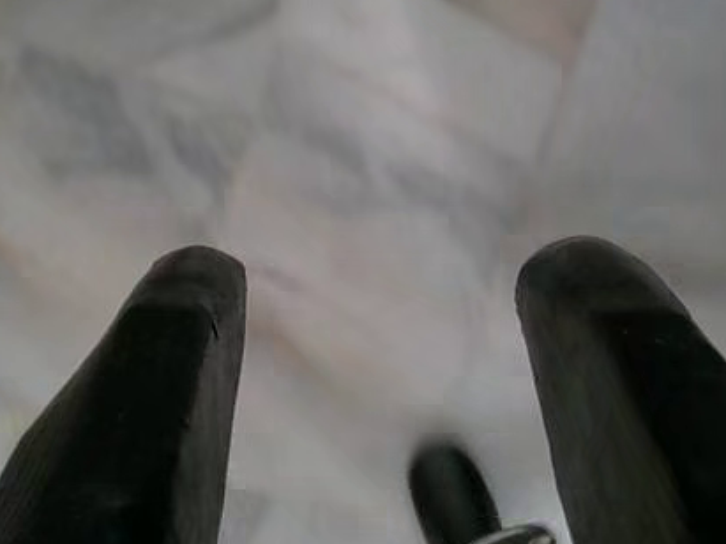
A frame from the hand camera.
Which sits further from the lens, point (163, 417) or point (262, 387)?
point (262, 387)
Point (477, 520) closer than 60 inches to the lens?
yes
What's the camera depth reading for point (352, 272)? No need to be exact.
about 28 inches
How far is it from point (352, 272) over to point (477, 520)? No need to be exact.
about 10 inches
